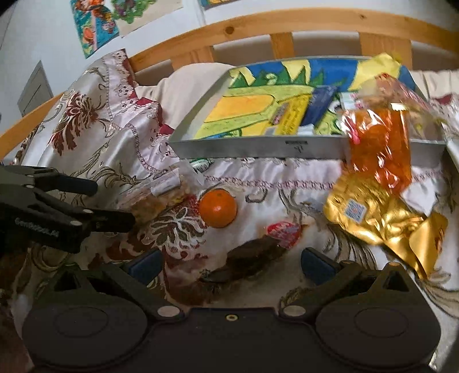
[request] If the arm must stay on the far side of the orange at pixel (x=217, y=207) from the gold foil packet at pixel (x=378, y=218), which side of the orange at pixel (x=217, y=207) should it be on, right or left?
[reply] Left.
[request] Which way, leftward or rightward in the camera's view, must the orange at pixel (x=217, y=207) be slid to knock into the gold foil packet at pixel (x=378, y=218)?
[reply] Rightward.
